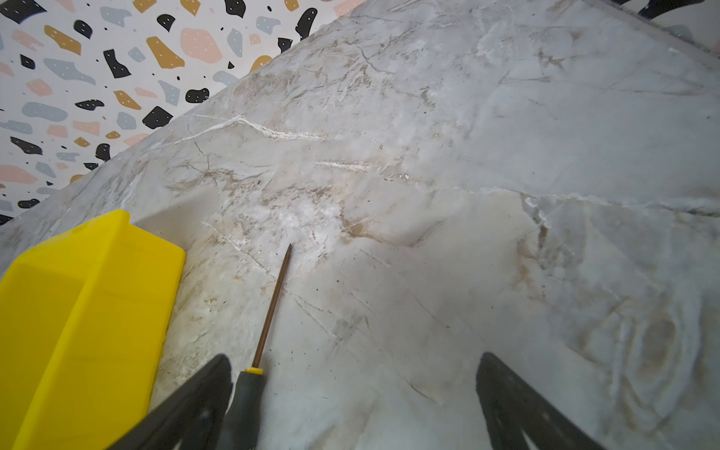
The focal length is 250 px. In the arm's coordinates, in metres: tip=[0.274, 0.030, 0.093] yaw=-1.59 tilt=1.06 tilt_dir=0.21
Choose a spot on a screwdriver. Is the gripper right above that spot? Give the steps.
Screwdriver: pixel (241, 424)
Where the gripper would land: (404, 377)
Offset right in the image ~ -0.108 m
Offset up in the image ~ -0.026 m
Image right, in the arm's axes = (cos(yaw), sin(yaw)) = (cos(-1.59), sin(-1.59)) = (-0.019, -1.000)
Image up, in the arm's axes = (-sin(yaw), cos(yaw)) = (1.000, -0.019)
Move = offset right * image right + offset up * image up = -0.108 * (-0.019, -1.000) + (-0.026) * (1.000, -0.019) = (-0.024, 0.108) m
Goal = tip + move = (0.274, 0.030) + (-0.024, 0.108) = (0.250, 0.138) m
Length of the move = sqrt((-0.024)**2 + 0.108**2) = 0.111 m
Lined up (within 0.02 m)? 0.111 >= 0.02, so no
